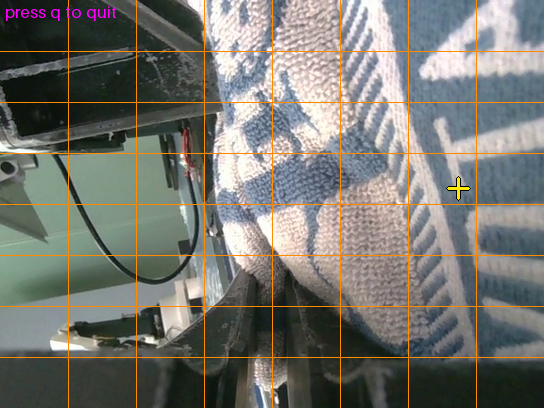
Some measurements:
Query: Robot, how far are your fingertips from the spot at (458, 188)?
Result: About 91mm.
